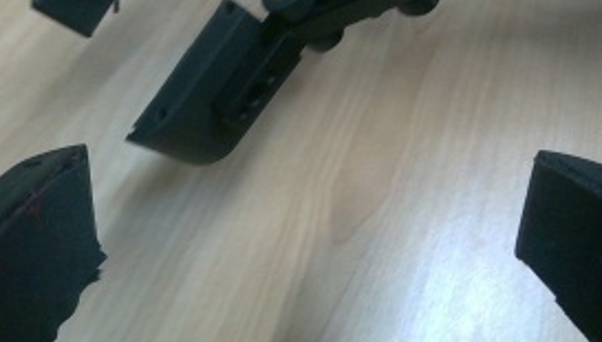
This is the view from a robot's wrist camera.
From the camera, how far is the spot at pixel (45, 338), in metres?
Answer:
roughly 0.075 m
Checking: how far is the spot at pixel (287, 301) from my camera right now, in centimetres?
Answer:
roughly 18.0 cm
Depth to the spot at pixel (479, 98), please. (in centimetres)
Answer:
roughly 23.9 cm
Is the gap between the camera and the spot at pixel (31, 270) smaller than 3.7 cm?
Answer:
no
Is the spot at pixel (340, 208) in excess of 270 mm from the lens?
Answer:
no
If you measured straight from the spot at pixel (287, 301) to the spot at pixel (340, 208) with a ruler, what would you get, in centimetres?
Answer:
roughly 4.5 cm
